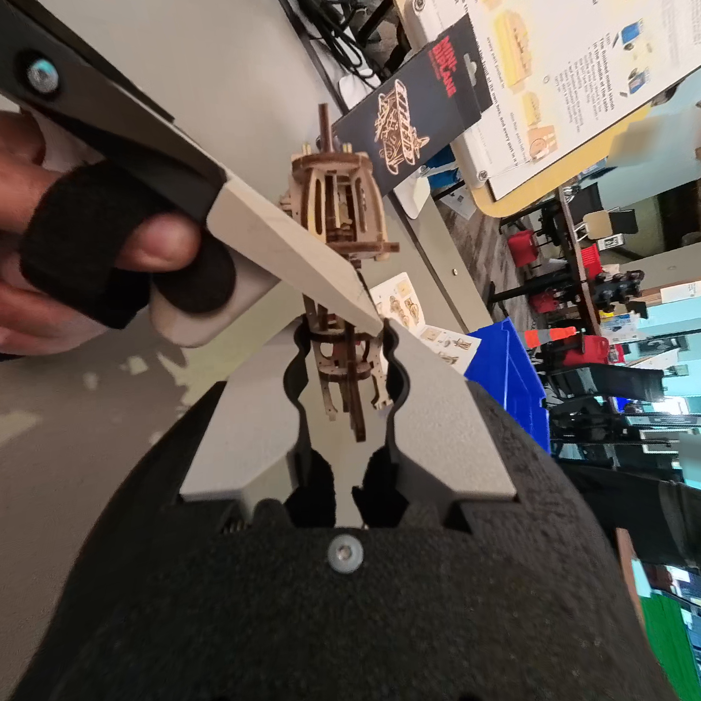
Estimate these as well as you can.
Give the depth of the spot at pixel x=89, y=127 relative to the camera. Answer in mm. 68 mm
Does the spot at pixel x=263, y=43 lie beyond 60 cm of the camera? No
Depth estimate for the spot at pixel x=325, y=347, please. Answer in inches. 11.7 in
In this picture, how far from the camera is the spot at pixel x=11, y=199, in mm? 74 mm
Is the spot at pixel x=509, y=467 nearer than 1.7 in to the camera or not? No
